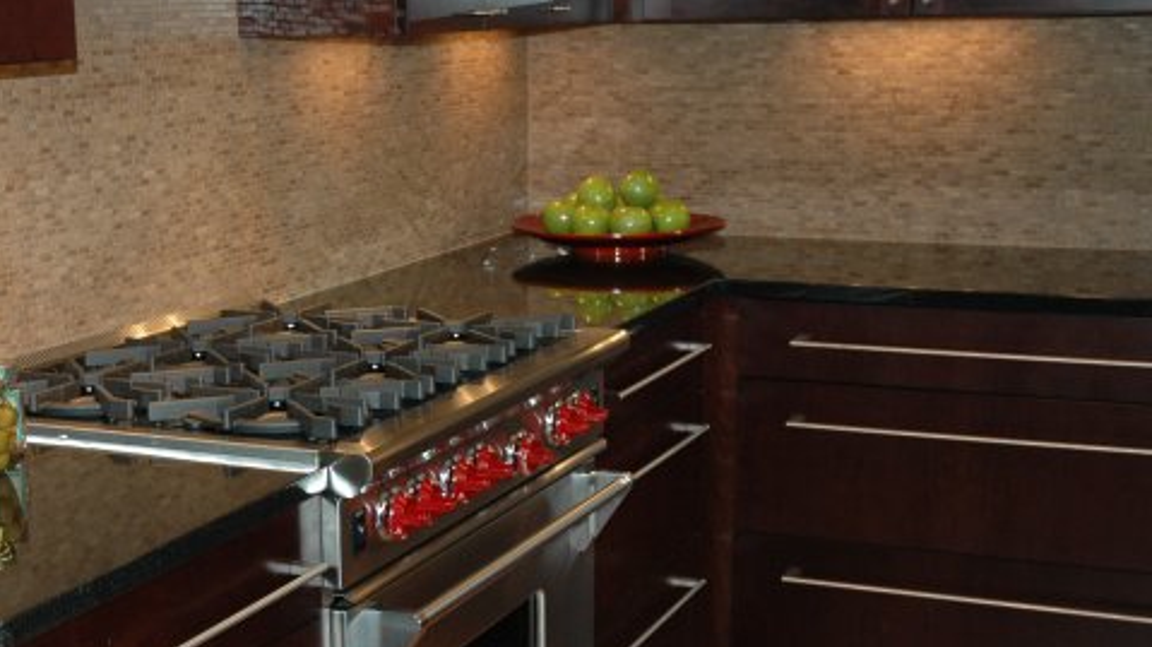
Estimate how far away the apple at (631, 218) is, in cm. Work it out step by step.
Edge pixels: (608, 221), (652, 221)
Physical size ≈ 9.1 cm
Size in pixels = 652 − 608 = 44 px
Focal length ≈ 1960 px
Depth = focal length × physical size / size in pixels = 1960 × 9.1 / 44 = 405.4 cm
